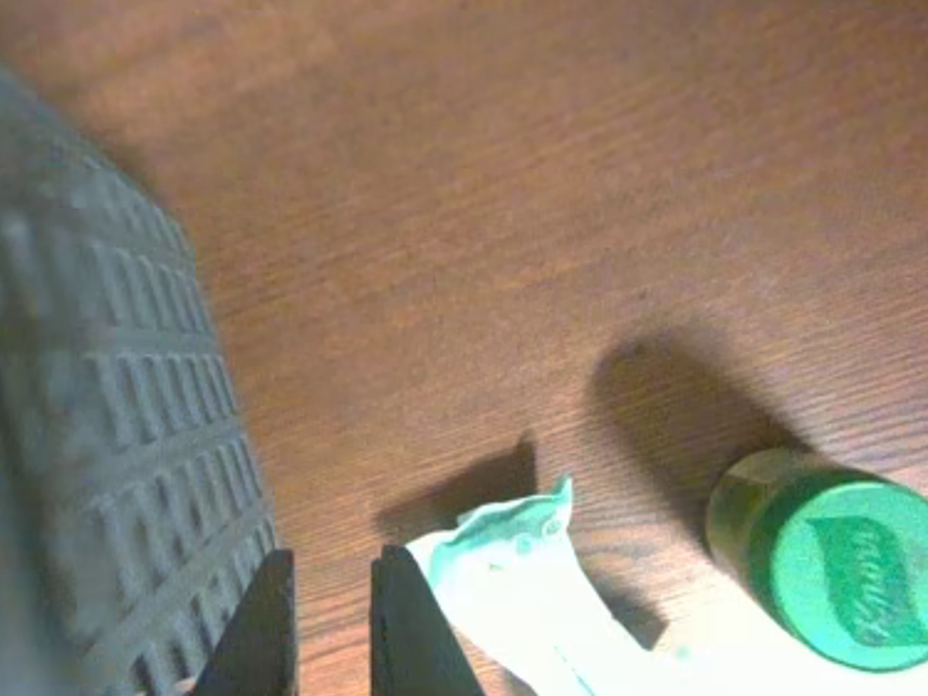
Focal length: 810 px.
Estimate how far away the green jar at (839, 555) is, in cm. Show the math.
Actual size ≈ 6.1 cm
Opposite edges: (799, 637), (878, 478)
Size in pixels = sqrt((878 - 799)^2 + (637 - 478)^2) = 178 px
Depth = focal length * actual size / size in pixels = 810 * 6.1 / 178 = 27.8 cm
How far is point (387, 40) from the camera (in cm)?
39.3
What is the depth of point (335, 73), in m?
0.396
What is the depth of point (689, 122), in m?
0.368
